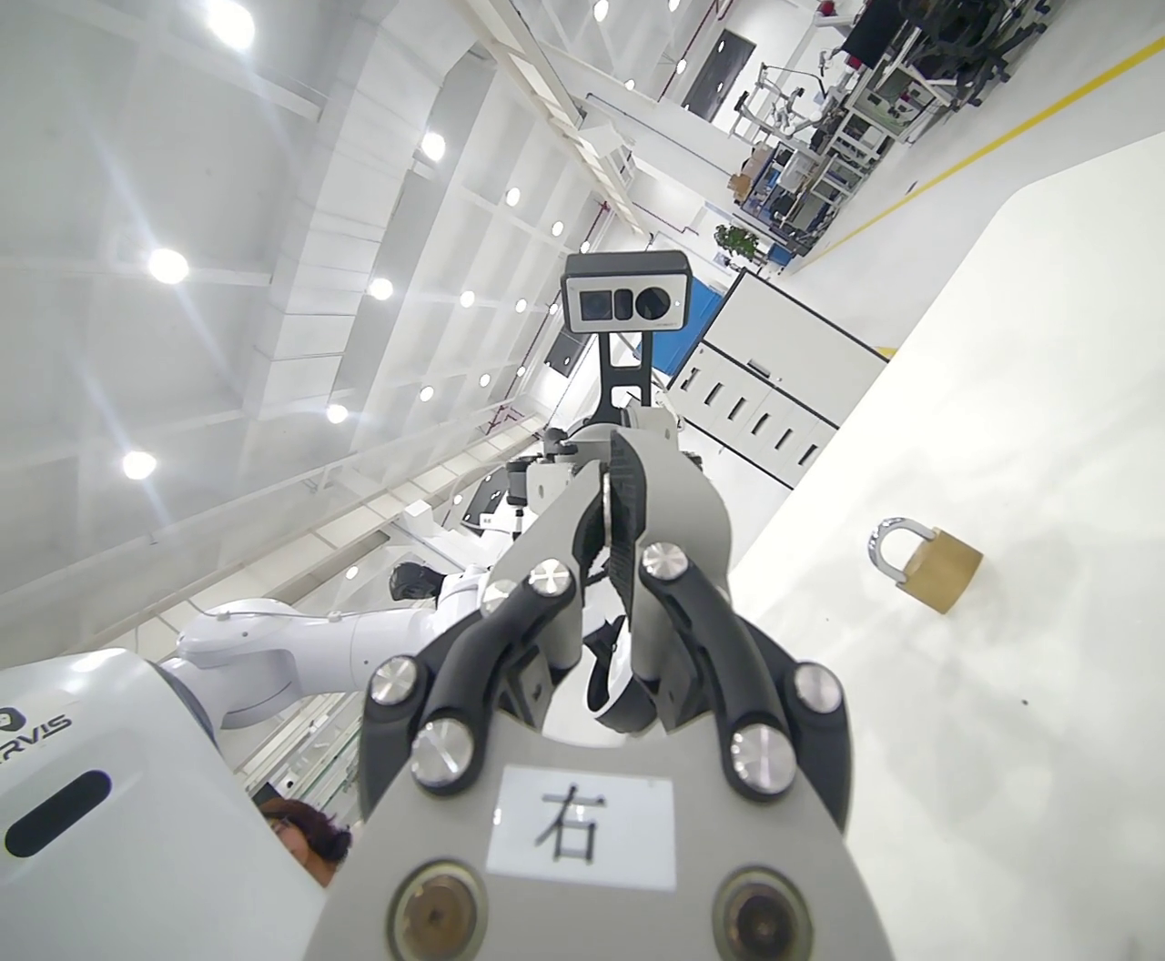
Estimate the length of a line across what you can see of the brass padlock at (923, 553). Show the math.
Actual size: about 4.2 cm
Opposite edges: (902, 589), (938, 529)
Apparent size = sqrt((938 - 902)^2 + (589 - 529)^2) = 70 px
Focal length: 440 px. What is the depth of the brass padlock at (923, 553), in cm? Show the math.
Distance = focal length * actual size / apparent size = 440 * 4.2 / 70 = 26.4 cm
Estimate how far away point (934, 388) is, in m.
0.387
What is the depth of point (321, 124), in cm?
277.0
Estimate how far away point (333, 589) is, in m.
4.827
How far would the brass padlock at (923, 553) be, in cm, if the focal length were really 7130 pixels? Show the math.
Distance = focal length * actual size / apparent size = 7130 * 4.2 / 70 = 427.8 cm
